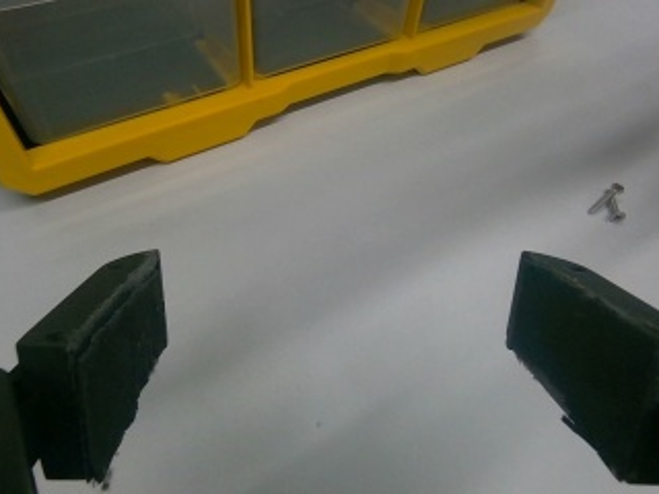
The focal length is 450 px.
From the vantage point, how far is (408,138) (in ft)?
0.915

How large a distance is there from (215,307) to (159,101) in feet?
0.386

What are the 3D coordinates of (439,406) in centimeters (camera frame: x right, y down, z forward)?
(4.2, 6.2, 17.5)

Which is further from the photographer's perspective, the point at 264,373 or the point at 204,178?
the point at 204,178

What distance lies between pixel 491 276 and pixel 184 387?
0.147 meters

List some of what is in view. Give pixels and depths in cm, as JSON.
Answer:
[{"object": "table", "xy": [357, 225], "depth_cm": 23.1}]

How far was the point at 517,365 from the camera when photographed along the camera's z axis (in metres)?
0.189

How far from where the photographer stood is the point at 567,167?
0.274 metres

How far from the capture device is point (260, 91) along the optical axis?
25.3 cm

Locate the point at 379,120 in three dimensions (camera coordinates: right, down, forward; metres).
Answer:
(0.032, -0.081, 0.288)

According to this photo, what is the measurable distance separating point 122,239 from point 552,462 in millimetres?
204

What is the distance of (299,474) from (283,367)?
0.040m

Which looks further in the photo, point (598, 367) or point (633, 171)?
point (633, 171)

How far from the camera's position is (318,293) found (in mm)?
203

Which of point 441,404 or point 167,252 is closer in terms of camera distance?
point 441,404

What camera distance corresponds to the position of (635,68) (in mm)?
357

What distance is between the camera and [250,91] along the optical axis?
251 millimetres

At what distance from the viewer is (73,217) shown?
8.52 inches
